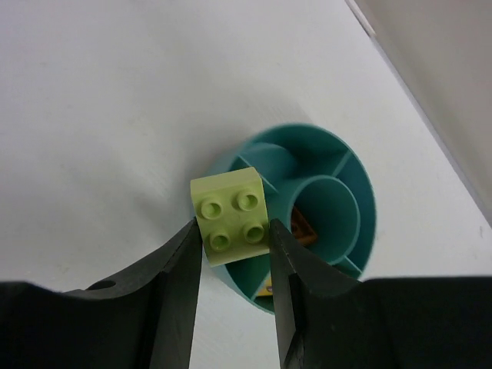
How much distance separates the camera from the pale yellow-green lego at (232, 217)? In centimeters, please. 13.6cm
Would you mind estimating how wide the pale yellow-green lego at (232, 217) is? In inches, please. 1.2in
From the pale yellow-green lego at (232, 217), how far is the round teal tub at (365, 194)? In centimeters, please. 17.4cm
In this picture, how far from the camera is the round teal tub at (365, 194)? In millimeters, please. 270mm
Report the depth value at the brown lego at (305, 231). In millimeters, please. 264mm
